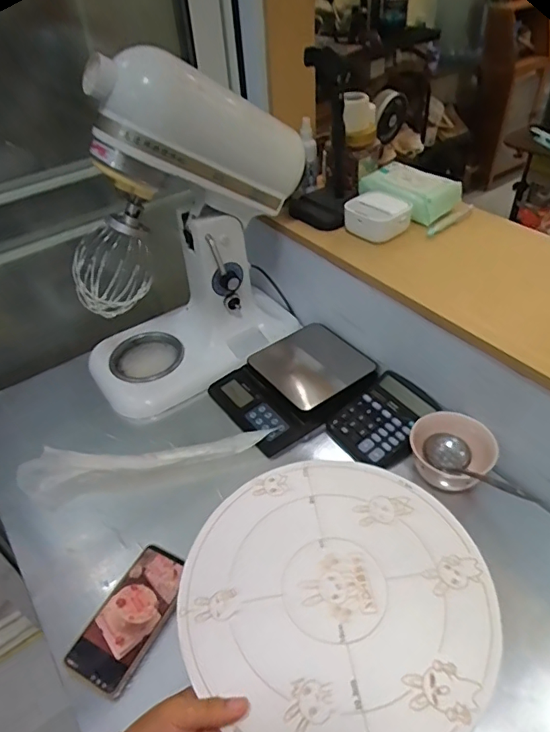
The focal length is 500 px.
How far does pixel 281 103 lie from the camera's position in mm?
884

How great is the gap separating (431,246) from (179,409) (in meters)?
0.501

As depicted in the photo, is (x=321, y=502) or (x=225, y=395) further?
(x=225, y=395)

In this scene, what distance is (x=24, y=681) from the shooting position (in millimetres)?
1338

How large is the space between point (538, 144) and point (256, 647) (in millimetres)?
2555

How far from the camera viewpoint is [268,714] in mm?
404

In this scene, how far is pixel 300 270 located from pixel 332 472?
451 millimetres

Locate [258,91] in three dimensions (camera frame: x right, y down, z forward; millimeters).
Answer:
(-30, -502, 919)

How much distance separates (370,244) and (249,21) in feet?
1.403

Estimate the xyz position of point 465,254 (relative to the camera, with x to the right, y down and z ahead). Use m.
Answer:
(0.297, -0.174, 0.782)

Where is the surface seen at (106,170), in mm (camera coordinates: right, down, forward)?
(-232, -270, 692)

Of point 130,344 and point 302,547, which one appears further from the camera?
point 130,344

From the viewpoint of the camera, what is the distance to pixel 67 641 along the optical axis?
59.3cm

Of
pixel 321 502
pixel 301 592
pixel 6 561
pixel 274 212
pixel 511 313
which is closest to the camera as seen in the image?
pixel 301 592

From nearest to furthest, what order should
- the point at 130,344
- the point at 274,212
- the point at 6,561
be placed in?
the point at 274,212, the point at 130,344, the point at 6,561

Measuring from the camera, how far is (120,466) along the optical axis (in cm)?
75.3

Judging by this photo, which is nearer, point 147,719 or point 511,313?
point 147,719

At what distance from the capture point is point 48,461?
2.471 ft

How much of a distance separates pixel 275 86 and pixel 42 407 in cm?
70.7

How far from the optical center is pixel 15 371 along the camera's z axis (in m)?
0.998

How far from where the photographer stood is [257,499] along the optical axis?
1.806ft

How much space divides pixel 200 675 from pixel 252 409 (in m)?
0.445

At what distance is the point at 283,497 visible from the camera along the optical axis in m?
0.550
